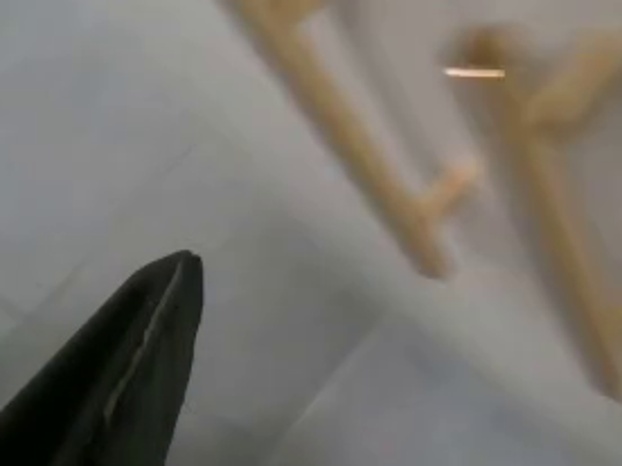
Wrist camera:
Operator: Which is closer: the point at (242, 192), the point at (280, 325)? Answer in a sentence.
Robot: Comparing the point at (242, 192) and the point at (280, 325), the smaller distance from the camera belongs to the point at (242, 192).
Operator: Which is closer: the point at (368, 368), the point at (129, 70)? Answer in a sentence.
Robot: Comparing the point at (368, 368) and the point at (129, 70), the smaller distance from the camera belongs to the point at (129, 70).
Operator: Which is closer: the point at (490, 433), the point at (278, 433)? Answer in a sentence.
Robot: Comparing the point at (490, 433) and the point at (278, 433), the smaller distance from the camera belongs to the point at (490, 433).
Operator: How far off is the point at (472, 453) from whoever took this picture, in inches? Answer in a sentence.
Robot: In this image, the depth of the point at (472, 453) is roughly 31.0 in.
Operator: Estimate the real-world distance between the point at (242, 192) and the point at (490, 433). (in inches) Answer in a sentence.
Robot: distance from the point at (242, 192) to the point at (490, 433) is roughly 14.8 in
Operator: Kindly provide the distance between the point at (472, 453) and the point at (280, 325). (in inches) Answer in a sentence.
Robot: The 3D distance between the point at (472, 453) and the point at (280, 325) comes to 10.1 in.
